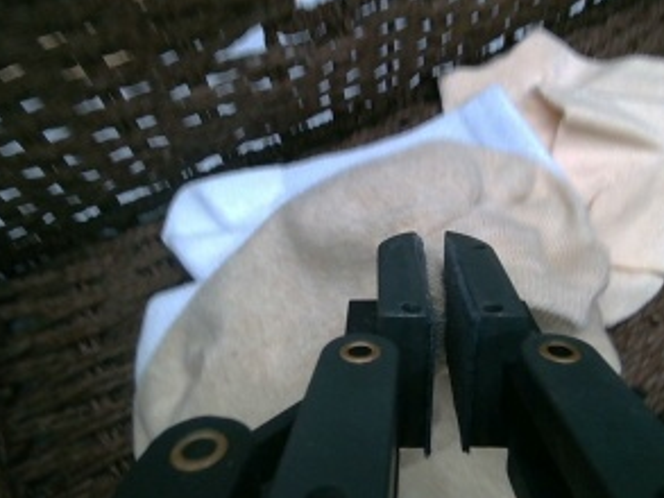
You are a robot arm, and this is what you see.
Which is closer: the spot at pixel (540, 39), the spot at pixel (94, 75)?
=> The spot at pixel (94, 75).
For this image, determine the depth of the spot at pixel (329, 75). (in millimeters)
=> 197 millimetres.
The spot at pixel (148, 93) and the spot at pixel (211, 202): distance, in millimeters?
=> 43 millimetres.
How far is the spot at pixel (143, 336) from where the picture was taken, in millimeters?
=> 164 millimetres.
What's the camera's distance to the spot at pixel (23, 168), in millimeters?
=> 174 millimetres.
How far off is the spot at pixel (143, 336) from the spot at pixel (94, 75), in millimeters?
=> 83 millimetres.
What distance separates the spot at pixel (148, 93) from the camera, in millimeters?
=> 172 millimetres.
Estimate the true distance between the spot at pixel (329, 75) and the spot at pixel (540, 39). (in millimeters)
=> 108 millimetres.
